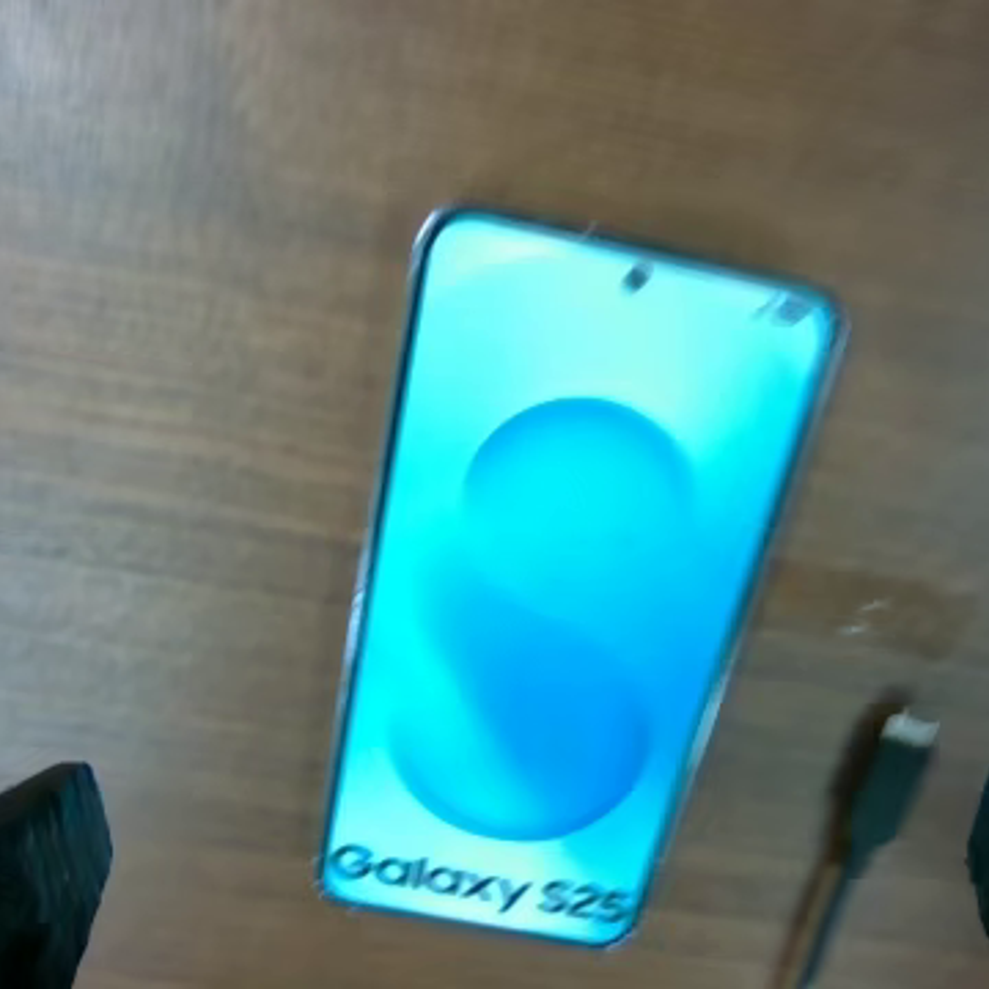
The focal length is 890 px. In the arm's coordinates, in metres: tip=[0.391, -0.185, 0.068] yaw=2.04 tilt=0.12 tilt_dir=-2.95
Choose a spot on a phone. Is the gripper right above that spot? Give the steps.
Phone: pixel (614, 372)
Spot straight below the gripper: (526, 551)
Error right in the image ≈ 0.014 m
Error up in the image ≈ 0.033 m
Image right, in the arm's axes = (cos(yaw), sin(yaw)) = (cos(2.04), sin(2.04)) = (-0.452, 0.892)
Image up, in the arm's axes = (-sin(yaw), cos(yaw)) = (-0.892, -0.452)
Move = error right × image right + error up × image up = 0.014 × (-0.452, 0.892) + 0.033 × (-0.892, -0.452) = (-0.036, -0.002) m
Target = tip + move = (0.391, -0.185) + (-0.036, -0.002) = (0.355, -0.187) m
Length of the move = √((-0.036)² + (-0.002)²) = 0.036 m
Lined up (within 0.02 m)? 0.036 ≥ 0.02, so no
